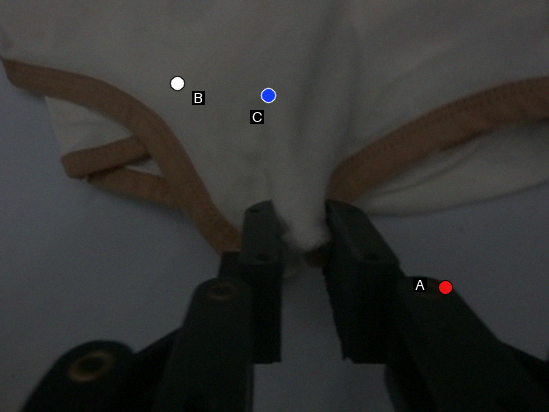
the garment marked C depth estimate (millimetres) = 132
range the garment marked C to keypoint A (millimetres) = 89
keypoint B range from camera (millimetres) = 153
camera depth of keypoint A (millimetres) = 71
